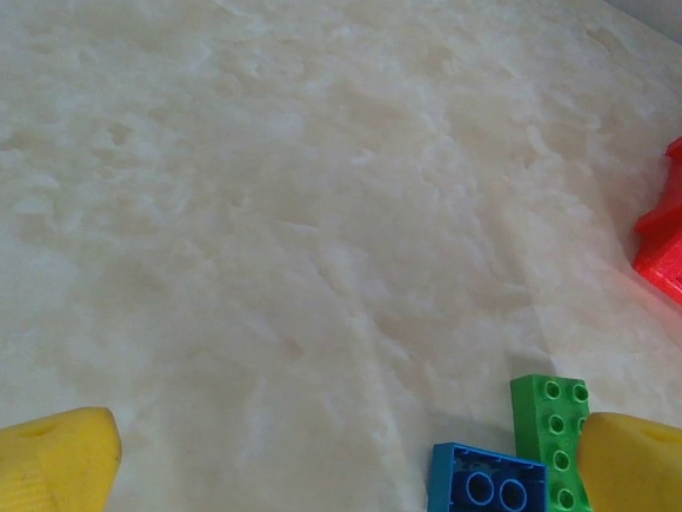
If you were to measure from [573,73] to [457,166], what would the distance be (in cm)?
16.2

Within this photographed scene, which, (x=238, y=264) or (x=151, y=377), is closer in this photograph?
(x=151, y=377)

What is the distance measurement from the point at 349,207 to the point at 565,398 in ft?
0.49

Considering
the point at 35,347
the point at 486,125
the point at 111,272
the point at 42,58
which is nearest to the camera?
the point at 35,347

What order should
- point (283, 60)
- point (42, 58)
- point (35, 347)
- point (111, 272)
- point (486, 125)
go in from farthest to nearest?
point (486, 125), point (283, 60), point (42, 58), point (111, 272), point (35, 347)

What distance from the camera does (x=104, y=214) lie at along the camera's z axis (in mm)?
227

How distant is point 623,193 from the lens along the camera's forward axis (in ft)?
1.08

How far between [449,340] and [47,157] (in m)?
0.23

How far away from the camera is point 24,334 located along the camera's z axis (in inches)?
7.73

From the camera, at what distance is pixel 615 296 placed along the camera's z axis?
11.29 inches

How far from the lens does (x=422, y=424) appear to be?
0.22 m

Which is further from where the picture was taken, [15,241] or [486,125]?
[486,125]

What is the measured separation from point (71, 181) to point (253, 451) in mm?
158

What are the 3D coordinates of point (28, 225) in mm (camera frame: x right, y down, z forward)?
(-146, -14, 216)

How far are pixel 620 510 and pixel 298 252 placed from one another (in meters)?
0.19

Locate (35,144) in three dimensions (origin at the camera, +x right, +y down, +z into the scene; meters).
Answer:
(-0.154, -0.056, 0.234)

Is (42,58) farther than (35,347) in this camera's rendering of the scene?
Yes

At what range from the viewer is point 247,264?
0.771 ft

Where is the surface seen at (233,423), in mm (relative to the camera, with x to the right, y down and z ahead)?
(-47, 74, 202)

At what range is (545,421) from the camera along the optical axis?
216mm

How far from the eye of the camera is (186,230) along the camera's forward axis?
235mm

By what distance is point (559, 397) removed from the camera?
22.1 centimetres

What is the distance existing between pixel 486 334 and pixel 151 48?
25.6 cm
